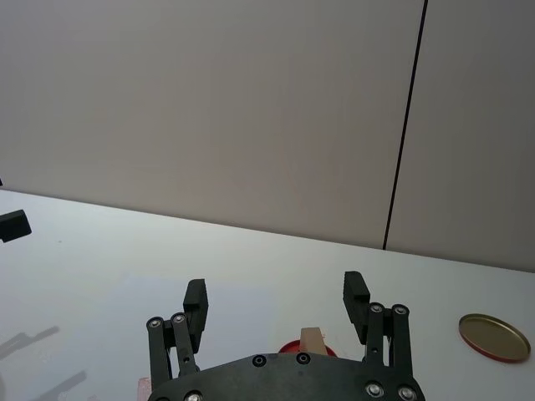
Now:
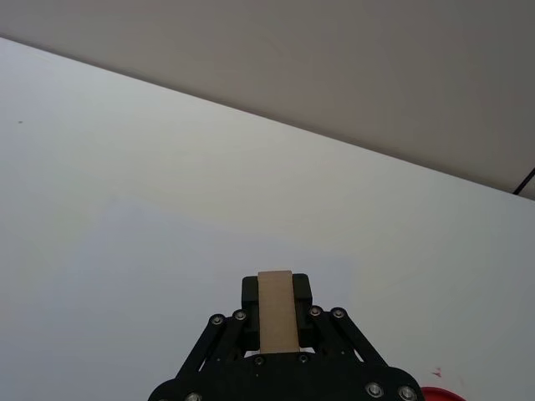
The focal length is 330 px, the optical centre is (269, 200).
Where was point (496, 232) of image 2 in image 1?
[368, 266]
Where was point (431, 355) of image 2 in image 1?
[326, 333]
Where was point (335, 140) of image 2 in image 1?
[265, 229]
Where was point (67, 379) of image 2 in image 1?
[93, 370]
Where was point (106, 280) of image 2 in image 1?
[115, 317]
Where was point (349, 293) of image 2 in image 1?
[273, 307]
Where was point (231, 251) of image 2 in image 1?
hidden
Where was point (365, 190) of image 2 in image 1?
[284, 254]
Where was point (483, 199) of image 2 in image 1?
[361, 250]
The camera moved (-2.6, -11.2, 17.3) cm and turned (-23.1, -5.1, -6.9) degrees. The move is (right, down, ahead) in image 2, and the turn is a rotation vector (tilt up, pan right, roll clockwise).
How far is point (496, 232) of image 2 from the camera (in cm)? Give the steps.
In image 1: (368, 266)
Lens distortion: small
Corrected for the turn = (368, 266) rotated by (23.1, 5.1, 6.9) degrees = (400, 145)
Parallax in x = 400 − 496 = -96 px
Pixels from centre = 400 − 269 = 131 px
Depth = (focal length × move right − pixels from centre × move ahead) ÷ parallax = (330 × (-2.6) − 131 × 17.3) ÷ (-96) = (-858 − 2266.3) ÷ (-96) = -3124.3 ÷ (-96) = 32.5 cm
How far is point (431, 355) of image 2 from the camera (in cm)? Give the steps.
In image 1: (326, 333)
Lens distortion: small
Corrected for the turn = (326, 333) rotated by (23.1, 5.1, 6.9) degrees = (344, 202)
Parallax in y = 202 − 355 = -153 px
Pixels from centre = 202 − 200 = 2 px
Depth = (focal length × move down − pixels from centre × move ahead) ÷ parallax = (330 × (-11.2) − 2 × 17.3) ÷ (-153) = (-3696 − 34.6) ÷ (-153) = -3730.6 ÷ (-153) = 24.4 cm
